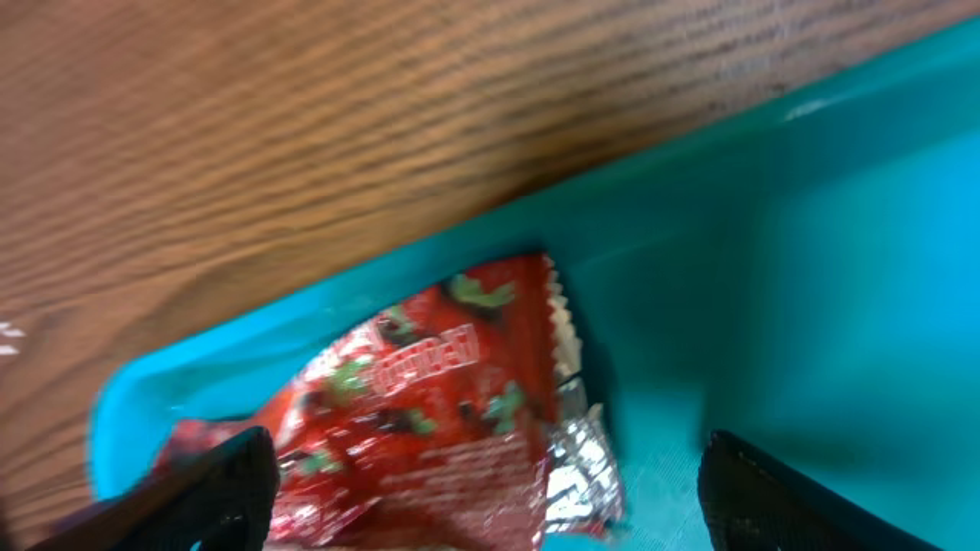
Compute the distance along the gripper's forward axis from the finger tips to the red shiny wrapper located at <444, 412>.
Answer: 1.1 cm.
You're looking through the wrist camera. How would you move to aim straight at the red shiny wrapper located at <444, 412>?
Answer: 0.8 cm left, 0.2 cm up.
